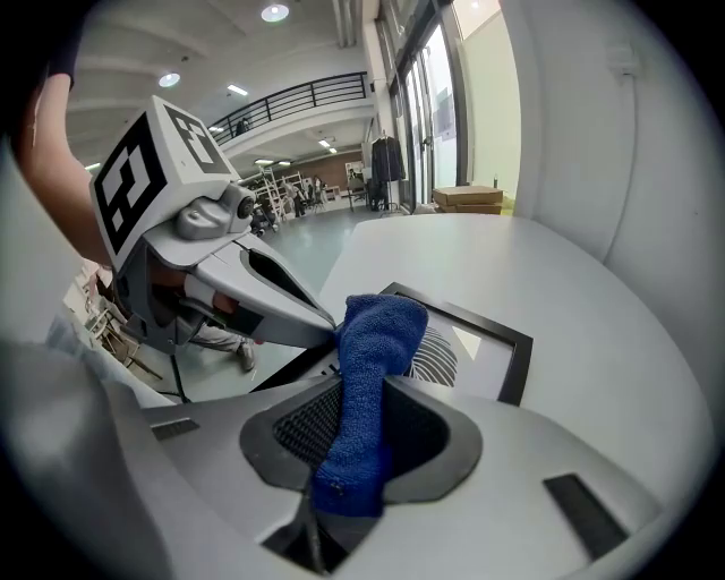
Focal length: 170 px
Q: In terms of depth, which comes first from the camera: the spot at pixel 304,442 or the spot at pixel 398,253?
A: Going with the spot at pixel 304,442.
Q: Guess how far the spot at pixel 366,318 is from the lens.
A: It's roughly 11.6 centimeters from the lens.
Q: Which object, the spot at pixel 306,271 or the spot at pixel 478,307, has more distance to the camera?
A: The spot at pixel 306,271, by depth.
Q: Pick the nearer of the spot at pixel 411,194 and the spot at pixel 238,155.
A: That's the spot at pixel 411,194.
Q: Let me check the distance from the spot at pixel 478,307 to the spot at pixel 238,155.
A: Straight line: 584.0 centimeters.
Q: If you measured straight from the spot at pixel 366,318 to the spot at pixel 411,194 with a ruler, what would you get?
A: roughly 326.4 centimeters
